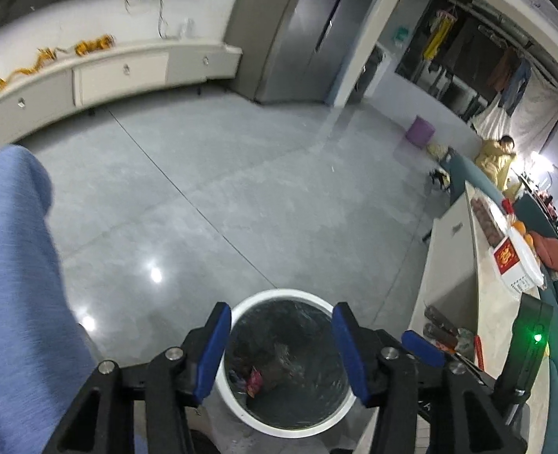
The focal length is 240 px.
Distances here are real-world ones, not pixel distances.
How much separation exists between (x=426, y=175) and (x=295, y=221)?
69.41 inches

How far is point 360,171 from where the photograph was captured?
1.41 meters

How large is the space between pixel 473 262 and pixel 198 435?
79.8cm

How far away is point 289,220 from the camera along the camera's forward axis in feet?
3.01

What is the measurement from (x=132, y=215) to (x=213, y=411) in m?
0.64

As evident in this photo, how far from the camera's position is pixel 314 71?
172.8 cm

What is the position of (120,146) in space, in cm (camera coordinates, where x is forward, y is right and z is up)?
(90.8, -74.3, 39.4)

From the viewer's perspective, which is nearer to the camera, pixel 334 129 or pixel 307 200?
pixel 307 200

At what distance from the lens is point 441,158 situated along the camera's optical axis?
260.5 cm

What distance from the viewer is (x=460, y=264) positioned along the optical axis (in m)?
0.58

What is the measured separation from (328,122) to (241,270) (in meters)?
1.61

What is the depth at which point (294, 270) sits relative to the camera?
2.530 feet

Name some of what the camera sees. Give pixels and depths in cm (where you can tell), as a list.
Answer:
- purple bin (419, 131): 244.5 cm
- blue sleeve (11, 274)
- white coffee table (493, 313)
- white round trash bin (281, 295): 39.4 cm

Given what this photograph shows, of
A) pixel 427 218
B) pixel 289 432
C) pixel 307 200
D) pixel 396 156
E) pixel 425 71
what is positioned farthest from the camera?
pixel 425 71

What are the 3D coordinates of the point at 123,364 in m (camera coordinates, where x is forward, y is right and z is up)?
(0.417, -0.379, -0.320)

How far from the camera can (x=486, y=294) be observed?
1.182 ft

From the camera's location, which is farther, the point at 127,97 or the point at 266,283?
the point at 127,97

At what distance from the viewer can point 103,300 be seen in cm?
49.7
